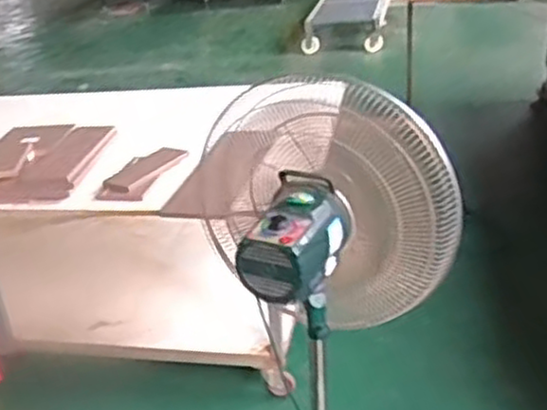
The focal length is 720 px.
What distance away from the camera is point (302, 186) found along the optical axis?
1.39 m

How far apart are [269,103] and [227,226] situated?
28.3 cm

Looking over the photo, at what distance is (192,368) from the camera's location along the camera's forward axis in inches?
111.20

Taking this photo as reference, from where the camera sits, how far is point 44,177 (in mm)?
2686

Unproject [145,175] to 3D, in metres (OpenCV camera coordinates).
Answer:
(-0.473, -0.107, 2.648)

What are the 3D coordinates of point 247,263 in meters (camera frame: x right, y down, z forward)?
(-0.047, 0.105, 1.275)

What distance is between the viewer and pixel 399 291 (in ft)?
4.73

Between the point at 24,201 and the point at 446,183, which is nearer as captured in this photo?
the point at 446,183

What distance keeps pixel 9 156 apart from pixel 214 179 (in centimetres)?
131.8

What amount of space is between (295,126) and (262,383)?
1.51m

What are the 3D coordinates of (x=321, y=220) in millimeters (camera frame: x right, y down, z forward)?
(89, 32, 1381)

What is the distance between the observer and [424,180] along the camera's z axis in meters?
1.36

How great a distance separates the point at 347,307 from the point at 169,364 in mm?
1572

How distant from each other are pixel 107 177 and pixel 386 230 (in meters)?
1.54

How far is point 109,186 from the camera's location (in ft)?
8.38

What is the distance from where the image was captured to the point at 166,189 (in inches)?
99.94

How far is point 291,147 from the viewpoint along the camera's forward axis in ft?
5.17

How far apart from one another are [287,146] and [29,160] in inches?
59.15

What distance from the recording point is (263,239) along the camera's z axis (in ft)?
4.10
